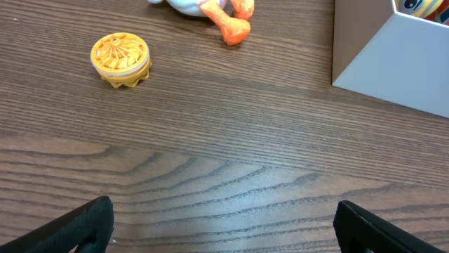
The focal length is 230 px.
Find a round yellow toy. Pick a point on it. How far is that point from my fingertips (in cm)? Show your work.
Where the fingertips would meet: pixel (223, 208), depth ~ 9.5 cm
Round yellow toy: pixel (121, 60), depth ~ 20.2 cm
Ahead = object depth - fingertip depth = 20.2 - 9.5 = 10.7 cm
Right of the fingertips ~ -9.2 cm
Down from the fingertips ~ -9.3 cm
Total distance = sqrt(ahead**2 + right**2 + down**2) = sqrt(10.7**2 + (-9.2)**2 + (-9.3)**2) = 16.9 cm
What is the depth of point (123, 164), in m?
0.187
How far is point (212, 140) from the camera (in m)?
0.206
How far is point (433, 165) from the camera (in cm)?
22.1
